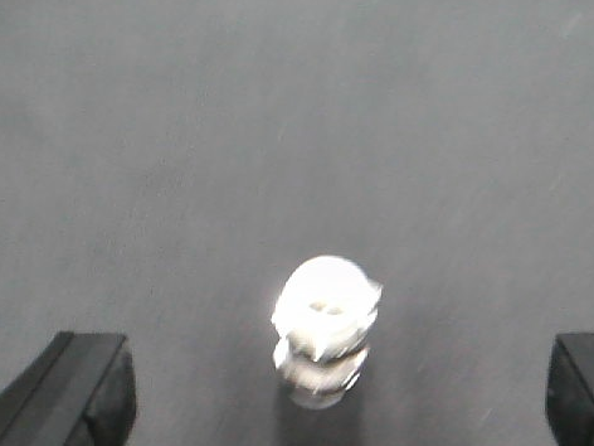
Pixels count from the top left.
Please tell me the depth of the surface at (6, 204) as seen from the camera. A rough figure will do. About 47 cm from the camera.
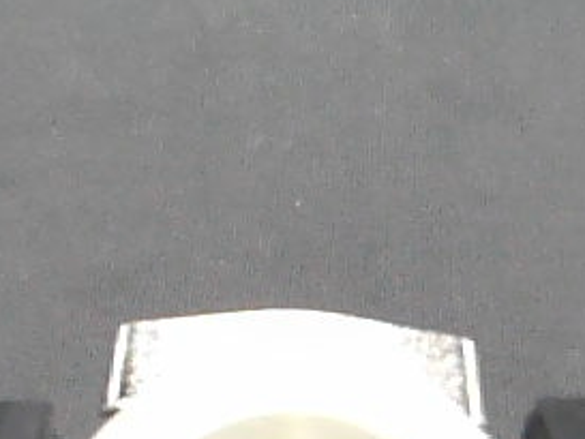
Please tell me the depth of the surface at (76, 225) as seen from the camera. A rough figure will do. About 57 cm from the camera.
